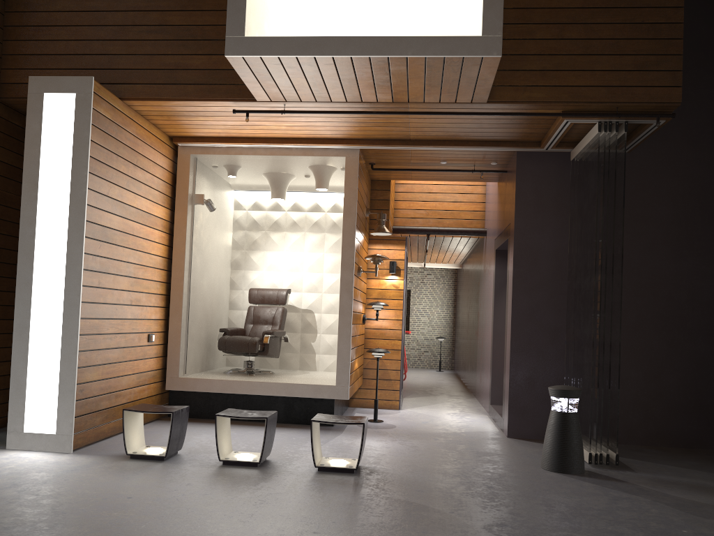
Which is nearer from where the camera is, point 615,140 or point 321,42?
point 321,42

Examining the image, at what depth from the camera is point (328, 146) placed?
6.58 metres

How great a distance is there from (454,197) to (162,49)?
5.27 metres

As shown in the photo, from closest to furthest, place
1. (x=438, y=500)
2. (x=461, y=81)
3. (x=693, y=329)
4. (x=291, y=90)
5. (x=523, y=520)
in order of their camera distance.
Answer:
1. (x=523, y=520)
2. (x=438, y=500)
3. (x=461, y=81)
4. (x=291, y=90)
5. (x=693, y=329)

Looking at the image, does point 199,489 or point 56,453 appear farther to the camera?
point 56,453

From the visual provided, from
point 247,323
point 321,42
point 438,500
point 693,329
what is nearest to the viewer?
point 438,500

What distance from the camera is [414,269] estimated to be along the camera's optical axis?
633 inches

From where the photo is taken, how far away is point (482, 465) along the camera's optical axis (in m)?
5.18

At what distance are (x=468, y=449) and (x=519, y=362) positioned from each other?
4.00 feet

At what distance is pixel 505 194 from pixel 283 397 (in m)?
3.51

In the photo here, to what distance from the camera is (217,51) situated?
551 centimetres

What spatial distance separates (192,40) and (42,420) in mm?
3526

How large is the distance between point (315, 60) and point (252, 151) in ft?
7.69

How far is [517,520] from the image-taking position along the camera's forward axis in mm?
3740

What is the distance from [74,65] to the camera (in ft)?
18.5

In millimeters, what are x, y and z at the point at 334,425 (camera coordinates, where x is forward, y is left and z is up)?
(6804, 250, -1392)

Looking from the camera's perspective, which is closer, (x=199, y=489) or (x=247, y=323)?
(x=199, y=489)

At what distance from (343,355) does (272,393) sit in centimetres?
87

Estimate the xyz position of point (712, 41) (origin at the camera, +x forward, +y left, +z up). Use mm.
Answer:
(6466, -3727, 2692)

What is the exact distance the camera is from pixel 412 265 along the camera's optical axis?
1441cm

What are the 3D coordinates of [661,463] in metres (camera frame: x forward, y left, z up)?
(5.56, -2.74, -1.48)

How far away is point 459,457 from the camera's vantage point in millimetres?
5442

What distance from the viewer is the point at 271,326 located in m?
7.82
